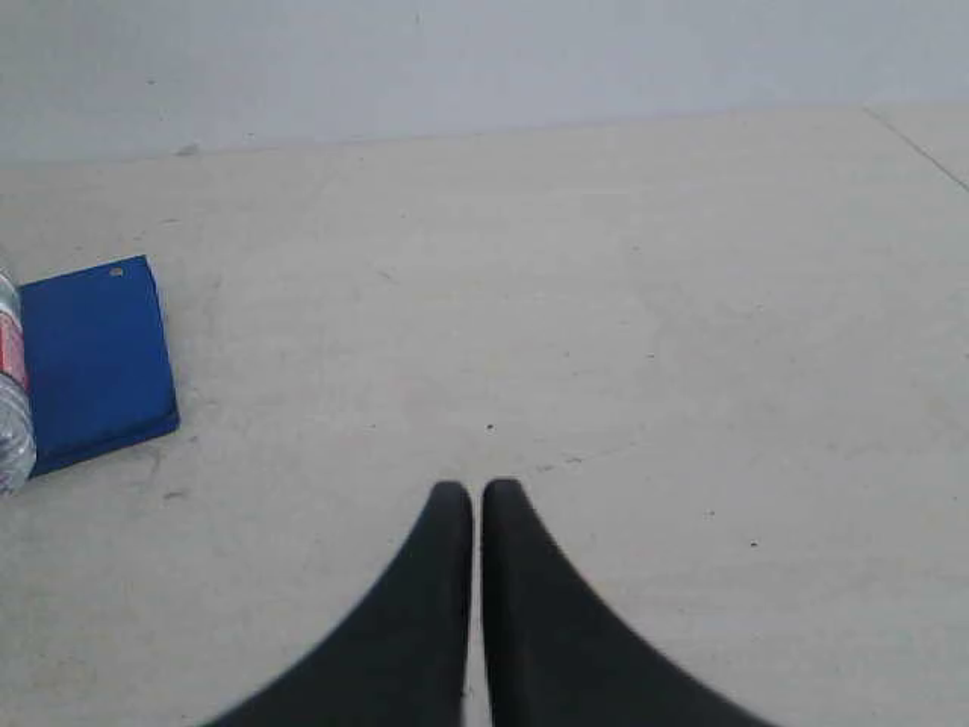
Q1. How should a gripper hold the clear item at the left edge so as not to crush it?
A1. Gently, with light pressure

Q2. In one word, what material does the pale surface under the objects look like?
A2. Wood

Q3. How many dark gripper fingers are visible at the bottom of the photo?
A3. There are two gripper fingers.

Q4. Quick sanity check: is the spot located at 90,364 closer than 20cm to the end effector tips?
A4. no

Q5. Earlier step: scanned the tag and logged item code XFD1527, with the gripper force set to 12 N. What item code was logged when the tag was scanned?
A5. The logged item code was XFD1527.

